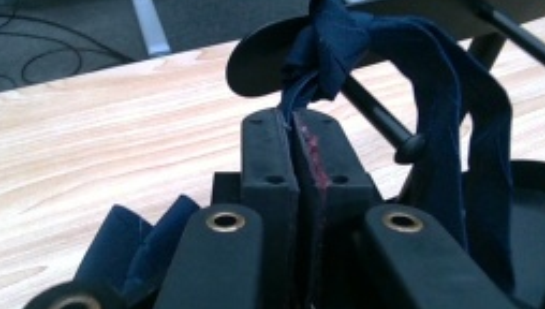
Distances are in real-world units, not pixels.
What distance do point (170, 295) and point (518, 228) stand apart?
12.55 inches

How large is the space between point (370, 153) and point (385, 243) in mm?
299

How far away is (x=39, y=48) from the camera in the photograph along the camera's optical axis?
138.8cm

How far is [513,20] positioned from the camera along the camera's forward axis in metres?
0.168

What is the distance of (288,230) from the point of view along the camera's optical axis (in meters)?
0.081

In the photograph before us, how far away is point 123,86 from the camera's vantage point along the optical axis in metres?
0.388

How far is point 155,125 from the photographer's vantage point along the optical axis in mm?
362

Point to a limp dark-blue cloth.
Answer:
[430,80]

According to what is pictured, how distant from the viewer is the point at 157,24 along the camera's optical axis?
4.807 feet

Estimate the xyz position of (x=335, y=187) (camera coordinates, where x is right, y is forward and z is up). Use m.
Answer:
(0.010, 0.079, -0.005)

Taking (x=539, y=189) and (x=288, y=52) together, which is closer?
(x=288, y=52)

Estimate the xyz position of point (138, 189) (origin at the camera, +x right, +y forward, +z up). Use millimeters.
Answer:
(-94, 321, -24)

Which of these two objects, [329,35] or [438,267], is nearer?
[438,267]

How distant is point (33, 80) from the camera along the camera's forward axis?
1.298m

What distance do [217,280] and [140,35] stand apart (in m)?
1.525

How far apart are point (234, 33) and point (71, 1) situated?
0.605 m

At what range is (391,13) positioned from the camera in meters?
0.120

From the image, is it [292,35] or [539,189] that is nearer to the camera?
[292,35]
